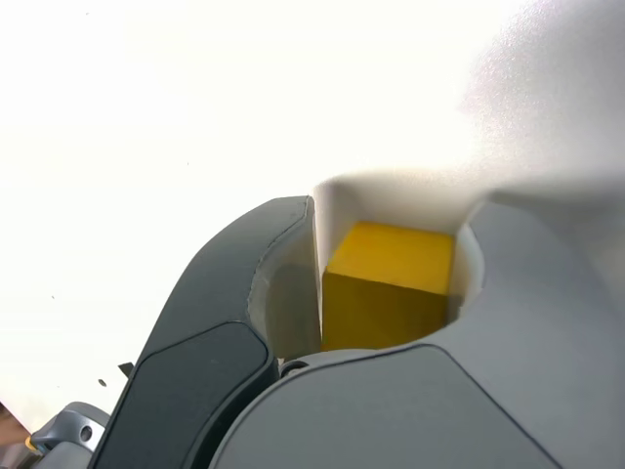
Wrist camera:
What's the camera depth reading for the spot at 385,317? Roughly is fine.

126 mm

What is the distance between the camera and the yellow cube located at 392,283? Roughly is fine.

122 mm

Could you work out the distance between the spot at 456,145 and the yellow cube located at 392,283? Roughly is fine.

53 mm

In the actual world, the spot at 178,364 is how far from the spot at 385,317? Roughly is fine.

76 mm

